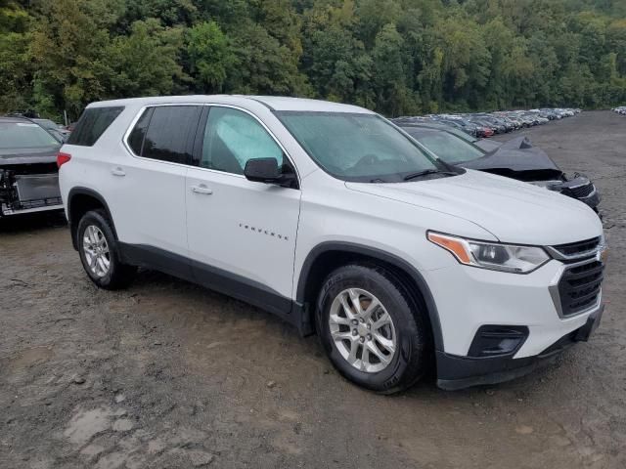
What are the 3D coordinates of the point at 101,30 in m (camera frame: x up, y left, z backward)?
(15.41, 16.00, -41.66)

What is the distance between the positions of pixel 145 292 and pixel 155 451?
2553 millimetres

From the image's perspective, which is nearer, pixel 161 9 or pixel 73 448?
pixel 73 448

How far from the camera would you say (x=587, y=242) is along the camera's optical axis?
3.17 m

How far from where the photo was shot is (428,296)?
2971 millimetres

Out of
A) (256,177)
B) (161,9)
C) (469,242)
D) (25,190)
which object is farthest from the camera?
(161,9)

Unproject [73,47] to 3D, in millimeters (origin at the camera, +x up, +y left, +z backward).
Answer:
(13289, 16967, -39125)

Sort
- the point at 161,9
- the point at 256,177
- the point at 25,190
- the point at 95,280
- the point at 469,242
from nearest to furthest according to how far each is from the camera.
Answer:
the point at 469,242 → the point at 256,177 → the point at 95,280 → the point at 25,190 → the point at 161,9

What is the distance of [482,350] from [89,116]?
14.1 ft

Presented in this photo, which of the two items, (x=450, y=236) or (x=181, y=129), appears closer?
(x=450, y=236)

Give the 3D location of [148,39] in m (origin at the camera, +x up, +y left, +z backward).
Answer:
(15.74, 13.29, -44.47)

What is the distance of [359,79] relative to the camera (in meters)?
79.1

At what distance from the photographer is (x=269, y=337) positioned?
4227mm

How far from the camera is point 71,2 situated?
3912 cm

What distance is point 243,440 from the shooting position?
296 centimetres

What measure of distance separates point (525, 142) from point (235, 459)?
7.49 metres

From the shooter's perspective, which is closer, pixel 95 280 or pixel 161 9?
pixel 95 280

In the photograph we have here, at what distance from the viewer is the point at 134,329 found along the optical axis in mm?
4375

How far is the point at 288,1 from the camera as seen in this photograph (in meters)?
74.9

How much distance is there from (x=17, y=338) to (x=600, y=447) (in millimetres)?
3999

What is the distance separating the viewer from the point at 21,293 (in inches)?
207

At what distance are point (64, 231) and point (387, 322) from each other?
6409 millimetres

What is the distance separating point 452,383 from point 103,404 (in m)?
2.04
